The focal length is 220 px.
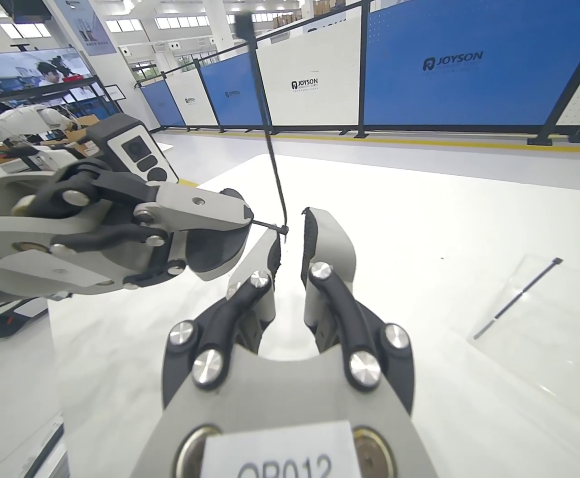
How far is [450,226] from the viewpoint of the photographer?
28.1cm

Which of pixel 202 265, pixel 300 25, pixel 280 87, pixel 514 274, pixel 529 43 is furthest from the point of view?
pixel 280 87

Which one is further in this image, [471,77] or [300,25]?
[300,25]

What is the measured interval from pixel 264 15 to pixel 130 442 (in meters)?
6.50

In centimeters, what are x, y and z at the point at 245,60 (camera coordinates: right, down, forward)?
(-57.4, -206.1, 249.5)

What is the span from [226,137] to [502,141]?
10.233 ft

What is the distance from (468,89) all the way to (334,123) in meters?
1.19

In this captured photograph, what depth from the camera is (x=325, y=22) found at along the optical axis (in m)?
1.87

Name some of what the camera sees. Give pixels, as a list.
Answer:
- spare tie (516, 298)
- clear sheet (548, 354)
- zip tie (267, 126)

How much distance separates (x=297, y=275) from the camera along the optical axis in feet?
0.88

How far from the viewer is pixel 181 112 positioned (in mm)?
3768

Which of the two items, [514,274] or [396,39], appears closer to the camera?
[514,274]

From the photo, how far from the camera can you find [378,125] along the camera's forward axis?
2.13 m

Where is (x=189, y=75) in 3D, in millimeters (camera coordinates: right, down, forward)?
(-1604, -2365, 3135)

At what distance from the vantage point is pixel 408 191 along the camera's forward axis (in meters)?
0.36

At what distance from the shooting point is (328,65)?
2055 mm

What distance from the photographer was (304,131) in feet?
8.84

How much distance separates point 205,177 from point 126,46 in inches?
180.18
